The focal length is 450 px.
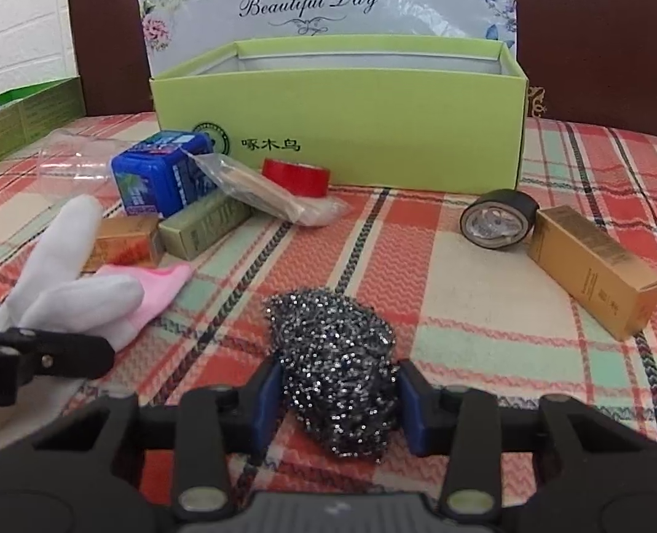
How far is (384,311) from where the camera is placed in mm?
214

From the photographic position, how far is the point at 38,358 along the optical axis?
0.464ft

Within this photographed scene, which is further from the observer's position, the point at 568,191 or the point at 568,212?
the point at 568,191

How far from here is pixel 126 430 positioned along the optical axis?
0.251 feet

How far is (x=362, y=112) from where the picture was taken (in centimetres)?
29.0

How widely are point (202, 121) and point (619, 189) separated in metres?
0.327

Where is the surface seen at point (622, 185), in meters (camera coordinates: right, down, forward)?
(0.234, -0.064, 0.306)

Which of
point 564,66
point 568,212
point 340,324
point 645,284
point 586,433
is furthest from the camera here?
point 564,66

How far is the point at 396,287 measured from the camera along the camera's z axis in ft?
0.751

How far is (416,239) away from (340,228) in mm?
47

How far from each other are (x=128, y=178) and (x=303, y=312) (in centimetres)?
19.5

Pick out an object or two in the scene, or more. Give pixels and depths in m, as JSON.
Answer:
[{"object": "steel-wool scourer", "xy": [335, 350], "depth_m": 0.135}, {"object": "green box", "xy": [335, 129], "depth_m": 0.304}]

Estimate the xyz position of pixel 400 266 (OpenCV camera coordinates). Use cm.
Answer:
(3.8, 0.0, 24.2)

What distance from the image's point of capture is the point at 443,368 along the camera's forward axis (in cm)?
18.1

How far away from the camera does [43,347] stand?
145 millimetres

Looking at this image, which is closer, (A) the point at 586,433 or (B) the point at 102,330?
(A) the point at 586,433

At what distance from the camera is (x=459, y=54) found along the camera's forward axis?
0.383 m

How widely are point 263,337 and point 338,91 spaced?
0.172 m
